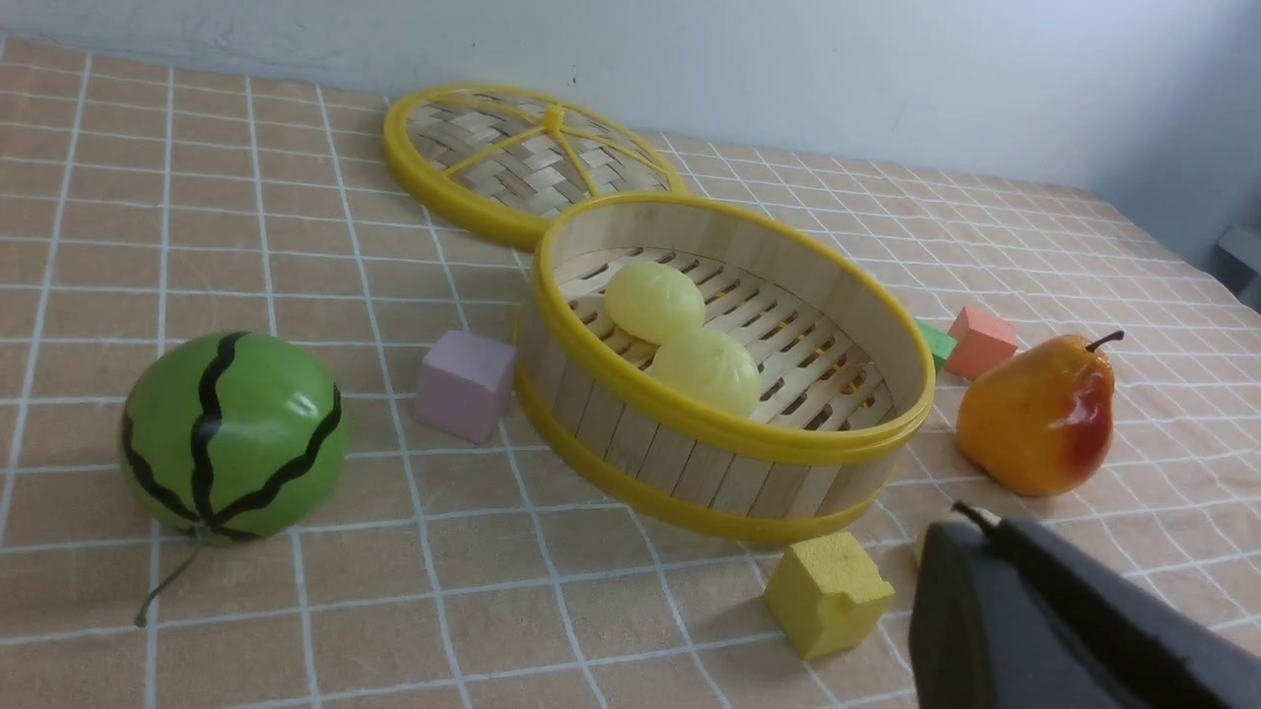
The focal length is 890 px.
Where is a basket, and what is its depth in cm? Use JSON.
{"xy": [729, 433], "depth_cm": 37.9}
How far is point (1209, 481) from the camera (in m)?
0.578
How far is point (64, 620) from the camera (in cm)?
29.1
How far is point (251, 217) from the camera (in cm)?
50.7
